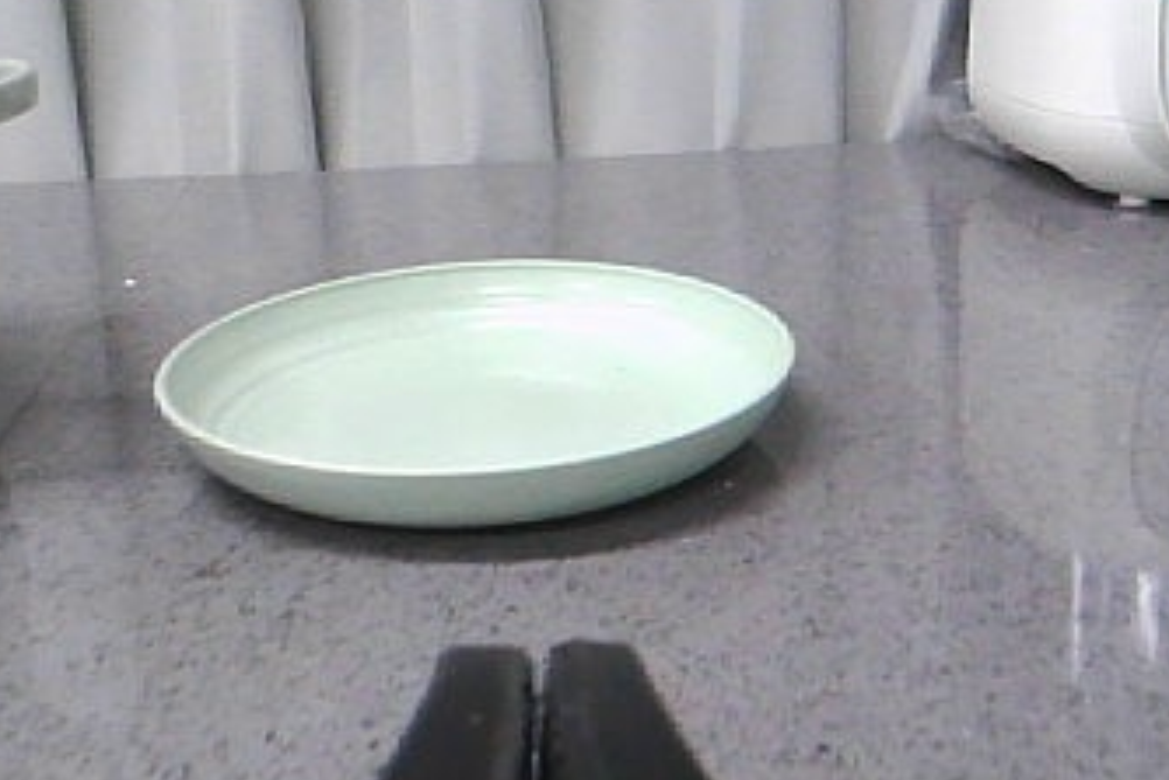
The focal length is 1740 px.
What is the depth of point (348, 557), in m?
0.466
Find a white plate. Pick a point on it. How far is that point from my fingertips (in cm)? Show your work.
Where the fingertips would meet: at (550, 773), depth ≈ 12.0 cm
White plate: at (467, 393), depth ≈ 56.5 cm
Forward = object depth − fingertip depth = 56.5 − 12.0 = 44.5 cm
Right of the fingertips ≈ -2.7 cm
Down from the fingertips ≈ -1.2 cm
Straight-line distance = √(forward² + right² + down²) = √(44.5² + (-2.7)² + (-1.2)²) = 44.6 cm
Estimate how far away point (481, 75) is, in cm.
91.6
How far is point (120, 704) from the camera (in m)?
0.401
